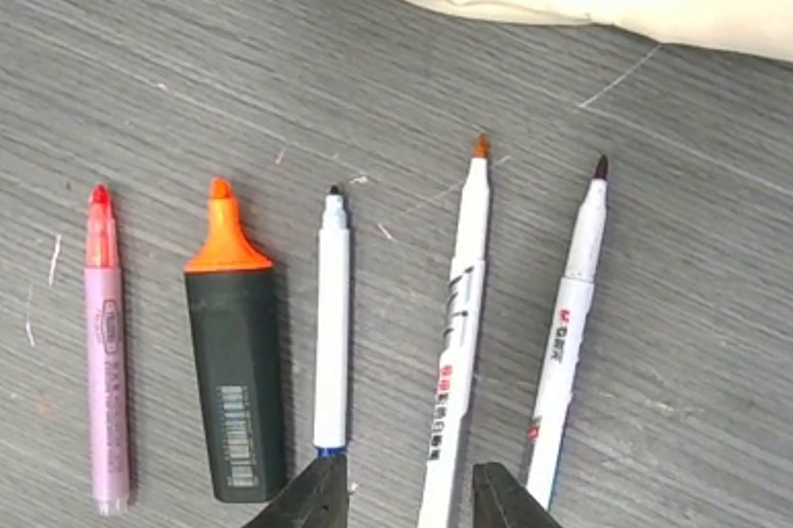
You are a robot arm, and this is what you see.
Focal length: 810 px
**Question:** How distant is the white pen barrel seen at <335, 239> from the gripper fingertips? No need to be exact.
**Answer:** Approximately 114mm.

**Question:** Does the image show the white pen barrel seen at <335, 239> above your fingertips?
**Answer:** Yes.

